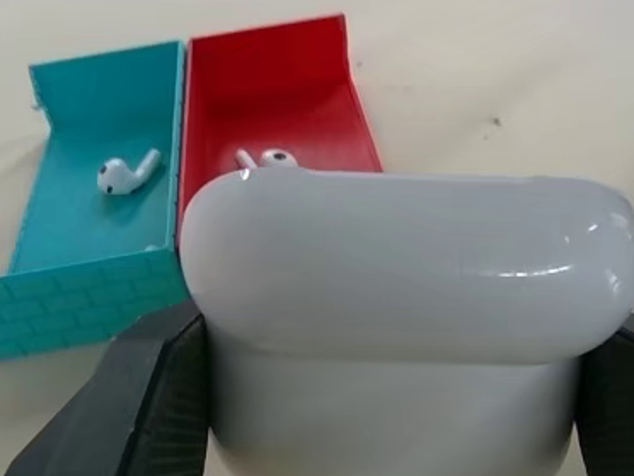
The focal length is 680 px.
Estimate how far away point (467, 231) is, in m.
0.08
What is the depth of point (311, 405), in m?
0.09
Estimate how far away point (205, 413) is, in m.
0.09
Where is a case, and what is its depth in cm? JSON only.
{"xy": [411, 260], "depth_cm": 7.6}
